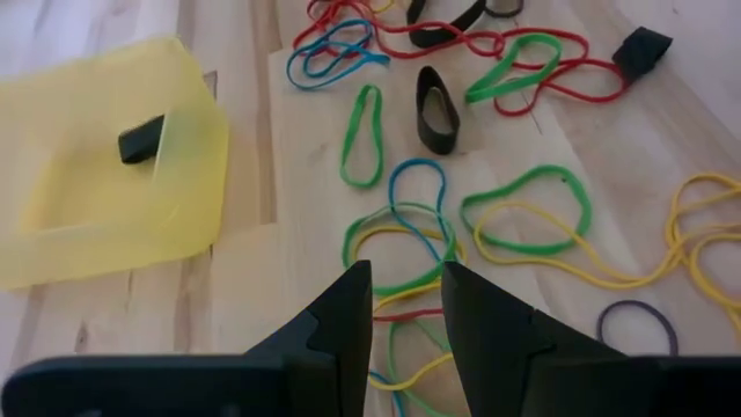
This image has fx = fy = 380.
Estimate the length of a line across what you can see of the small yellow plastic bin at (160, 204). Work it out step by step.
True size ~ 13.2 cm
Opposite edges: (87, 60), (125, 268)
Apparent size = sqrt((125 - 87)**2 + (268 - 60)**2) = 211 px
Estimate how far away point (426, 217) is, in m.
0.209
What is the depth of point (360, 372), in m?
0.081
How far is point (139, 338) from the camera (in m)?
0.212
